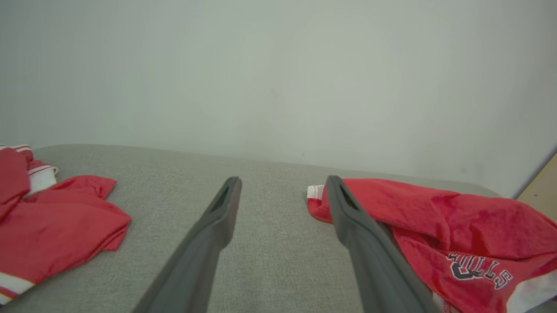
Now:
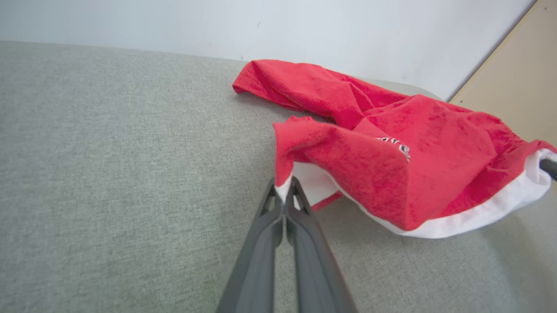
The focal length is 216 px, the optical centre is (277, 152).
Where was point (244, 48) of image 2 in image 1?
[305, 146]
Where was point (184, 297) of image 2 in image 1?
out of view
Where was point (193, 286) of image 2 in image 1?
out of view
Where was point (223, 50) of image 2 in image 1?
[287, 147]
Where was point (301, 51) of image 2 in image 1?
[356, 147]
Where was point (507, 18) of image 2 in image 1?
out of view
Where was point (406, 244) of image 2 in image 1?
out of view
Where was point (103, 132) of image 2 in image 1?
hidden
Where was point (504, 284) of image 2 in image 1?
out of view
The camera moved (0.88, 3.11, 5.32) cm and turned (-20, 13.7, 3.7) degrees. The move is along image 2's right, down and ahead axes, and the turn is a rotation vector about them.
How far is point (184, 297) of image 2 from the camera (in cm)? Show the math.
Same point in image 1: out of view, so can't triangulate
Depth ≈ 9.9 cm
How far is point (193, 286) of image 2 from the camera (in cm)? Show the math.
Same point in image 1: out of view, so can't triangulate
Depth ≈ 10.3 cm
